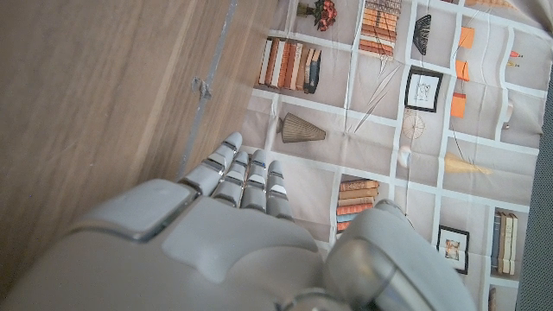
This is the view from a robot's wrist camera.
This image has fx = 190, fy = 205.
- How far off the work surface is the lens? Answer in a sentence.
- It's 107 millimeters up.
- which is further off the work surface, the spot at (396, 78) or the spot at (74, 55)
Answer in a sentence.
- It's the spot at (396, 78).
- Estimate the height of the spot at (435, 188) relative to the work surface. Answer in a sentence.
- Its height is 559 millimeters.
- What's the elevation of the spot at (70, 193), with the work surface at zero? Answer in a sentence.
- It's 0 millimeters up.
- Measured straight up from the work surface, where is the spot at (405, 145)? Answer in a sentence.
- Its height is 447 millimeters.
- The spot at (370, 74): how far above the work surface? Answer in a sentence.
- Its height is 305 millimeters.
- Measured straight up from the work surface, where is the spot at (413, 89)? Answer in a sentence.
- It's 437 millimeters up.
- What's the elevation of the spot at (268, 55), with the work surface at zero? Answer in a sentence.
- Its height is 17 millimeters.
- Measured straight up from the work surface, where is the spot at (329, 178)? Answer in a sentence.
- Its height is 260 millimeters.
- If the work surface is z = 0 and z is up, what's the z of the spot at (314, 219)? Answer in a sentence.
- It's 245 millimeters up.
